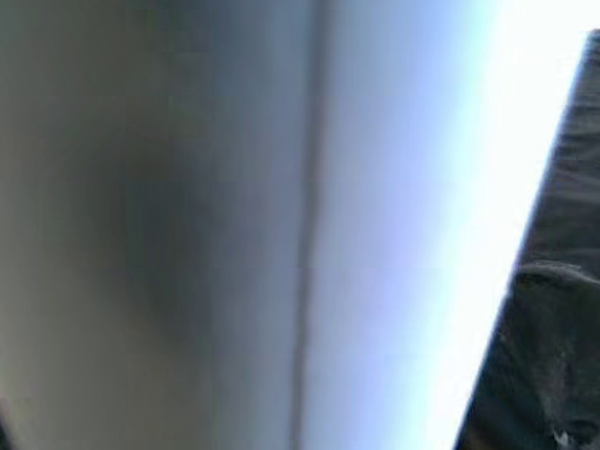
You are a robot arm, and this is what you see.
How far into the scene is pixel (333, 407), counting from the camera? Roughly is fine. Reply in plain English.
4 cm.

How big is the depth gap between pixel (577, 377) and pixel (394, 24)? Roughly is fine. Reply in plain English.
Just about 4 cm.

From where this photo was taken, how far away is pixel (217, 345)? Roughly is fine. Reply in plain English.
Pixel (217, 345) sits about 4 cm away.

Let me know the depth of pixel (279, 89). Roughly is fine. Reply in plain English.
3 cm or so.

